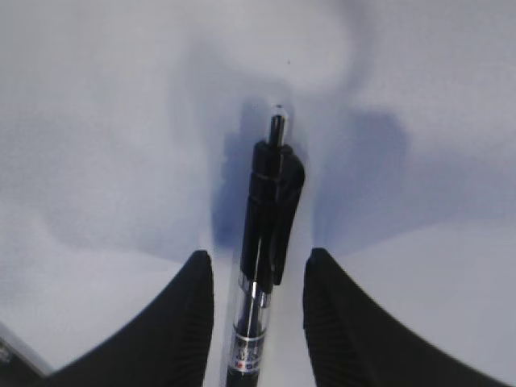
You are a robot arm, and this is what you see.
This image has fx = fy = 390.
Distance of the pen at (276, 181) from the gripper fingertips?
1.0in.
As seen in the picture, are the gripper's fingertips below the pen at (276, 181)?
Yes.
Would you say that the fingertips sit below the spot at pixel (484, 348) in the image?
No.
